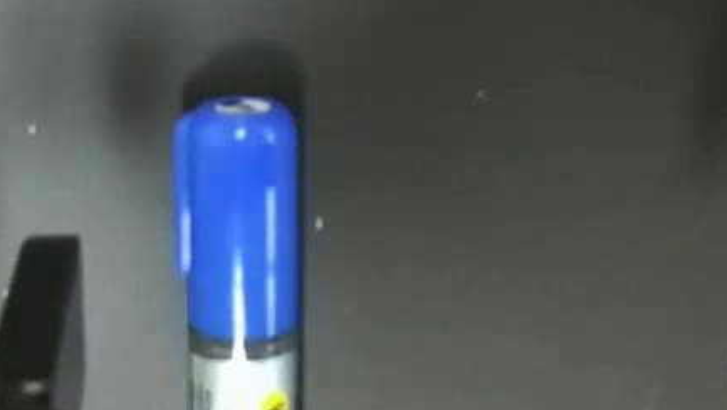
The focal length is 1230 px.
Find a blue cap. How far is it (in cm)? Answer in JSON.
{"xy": [239, 143], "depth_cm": 18.7}
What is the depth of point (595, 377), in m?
0.210
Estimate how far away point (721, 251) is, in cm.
20.3
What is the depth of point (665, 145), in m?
0.199
